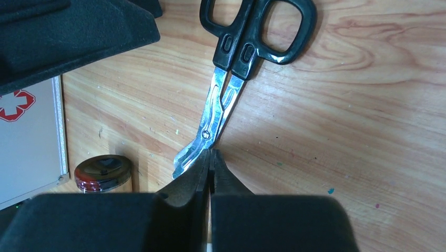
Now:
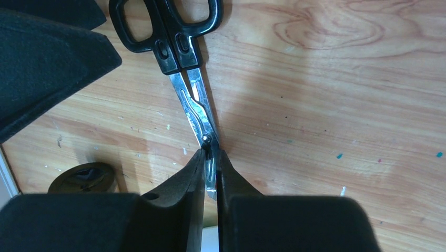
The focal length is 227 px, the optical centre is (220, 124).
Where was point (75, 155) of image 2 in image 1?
[108, 146]
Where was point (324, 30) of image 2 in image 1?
[314, 53]
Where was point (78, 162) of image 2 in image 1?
[109, 153]
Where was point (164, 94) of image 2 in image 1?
[177, 101]
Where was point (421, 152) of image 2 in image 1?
[430, 205]
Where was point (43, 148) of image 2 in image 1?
[89, 137]
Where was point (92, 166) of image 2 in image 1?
[116, 157]
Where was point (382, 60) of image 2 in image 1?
[374, 88]
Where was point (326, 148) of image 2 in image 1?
[316, 179]
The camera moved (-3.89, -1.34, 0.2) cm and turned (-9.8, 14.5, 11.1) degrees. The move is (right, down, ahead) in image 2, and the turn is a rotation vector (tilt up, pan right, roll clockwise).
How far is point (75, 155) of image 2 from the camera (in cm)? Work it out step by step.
Same point in image 1: (108, 146)
Lens distortion: small
With the camera's turn undone = (108, 146) rotated by (9.8, -14.5, -11.1) degrees = (31, 138)
Disparity in x = 31 − 75 = -44 px
Pixels from centre = 31 − 220 = -189 px
Depth = (focal length × move right − pixels from centre × move ahead) ÷ disparity = (227 × (-3.89) − (-189) × 0.2) ÷ (-44) = (-883.03 − (-37.8)) ÷ (-44) = -845.23 ÷ (-44) = 19.2 cm
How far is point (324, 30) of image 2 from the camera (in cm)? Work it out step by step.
Same point in image 1: (314, 53)
Lens distortion: small
With the camera's turn undone = (314, 53) rotated by (9.8, -14.5, -11.1) degrees = (238, 2)
Disparity in x = 238 − 324 = -86 px
Pixels from centre = 238 − 220 = 18 px
Depth = (focal length × move right − pixels from centre × move ahead) ÷ disparity = (227 × (-3.89) − 18 × 0.2) ÷ (-86) = (-883.03 − 3.6) ÷ (-86) = -886.63 ÷ (-86) = 10.3 cm
